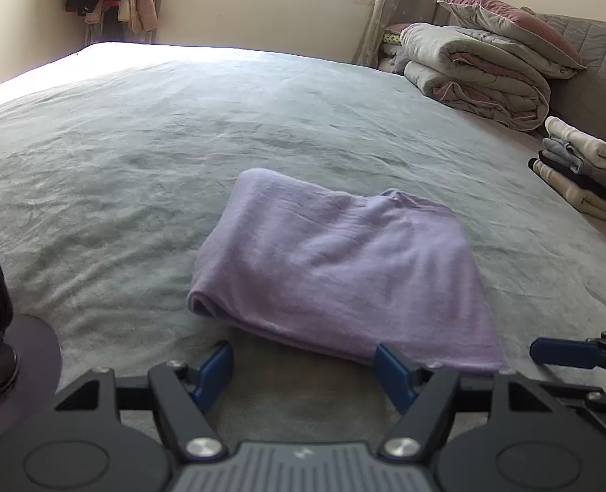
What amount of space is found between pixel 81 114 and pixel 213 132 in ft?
0.786

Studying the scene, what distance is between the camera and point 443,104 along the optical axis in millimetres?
977

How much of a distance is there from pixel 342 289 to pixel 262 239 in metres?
0.052

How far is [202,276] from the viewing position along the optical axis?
0.153 metres

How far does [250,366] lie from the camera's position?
153 mm

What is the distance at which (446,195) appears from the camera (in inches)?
14.43

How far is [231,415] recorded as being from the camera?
13.1 cm

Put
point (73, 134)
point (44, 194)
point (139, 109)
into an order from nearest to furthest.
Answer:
point (44, 194) < point (73, 134) < point (139, 109)

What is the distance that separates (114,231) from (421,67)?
4.222 feet

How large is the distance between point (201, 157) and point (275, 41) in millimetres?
2325

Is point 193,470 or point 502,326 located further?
point 502,326

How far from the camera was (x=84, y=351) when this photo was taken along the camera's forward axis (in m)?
0.142

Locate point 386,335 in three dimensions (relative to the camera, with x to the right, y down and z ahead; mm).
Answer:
(43, 46, 167)

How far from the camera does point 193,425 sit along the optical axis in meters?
0.062

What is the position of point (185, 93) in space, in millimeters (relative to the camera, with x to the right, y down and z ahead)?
(-210, -277, 543)

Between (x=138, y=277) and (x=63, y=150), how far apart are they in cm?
25.1

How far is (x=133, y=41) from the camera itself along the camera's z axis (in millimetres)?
1921

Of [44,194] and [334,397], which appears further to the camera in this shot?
[44,194]

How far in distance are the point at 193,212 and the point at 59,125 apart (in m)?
0.336

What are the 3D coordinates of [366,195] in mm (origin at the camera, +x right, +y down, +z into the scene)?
(60, -49, 320)

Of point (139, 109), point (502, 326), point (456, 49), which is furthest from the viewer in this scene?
point (456, 49)

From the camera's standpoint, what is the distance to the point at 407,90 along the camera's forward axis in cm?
104.0

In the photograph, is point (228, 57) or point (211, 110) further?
point (228, 57)
